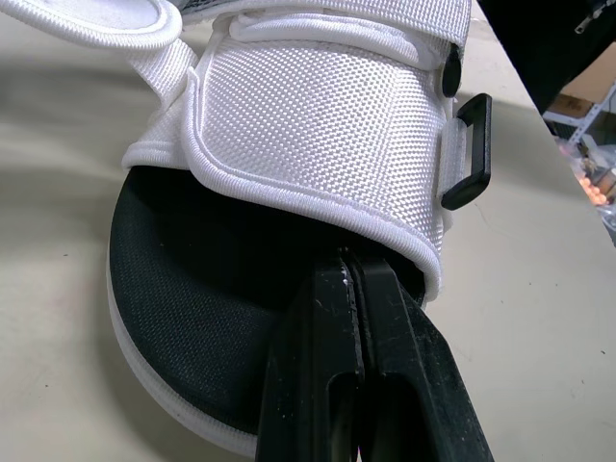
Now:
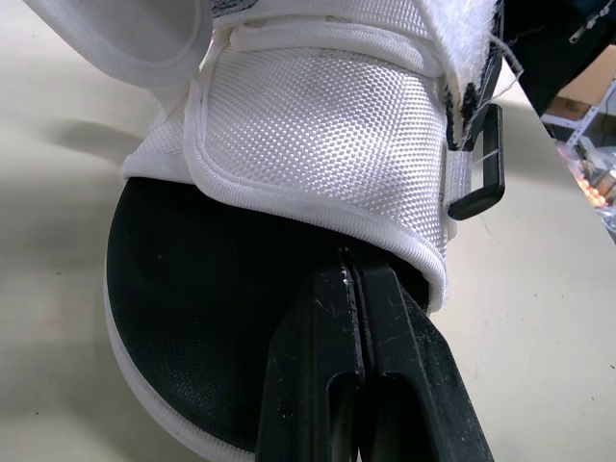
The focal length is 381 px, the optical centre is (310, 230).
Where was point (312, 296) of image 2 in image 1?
on the gripper
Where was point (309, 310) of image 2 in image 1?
on the gripper
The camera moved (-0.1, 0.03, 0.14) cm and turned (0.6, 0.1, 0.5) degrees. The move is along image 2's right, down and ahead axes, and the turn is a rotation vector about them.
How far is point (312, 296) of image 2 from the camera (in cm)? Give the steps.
Same point in image 1: it moves with the camera, so can't triangulate
Depth ≈ 6.8 cm
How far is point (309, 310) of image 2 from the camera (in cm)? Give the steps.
Same point in image 1: it moves with the camera, so can't triangulate
Depth ≈ 6.6 cm
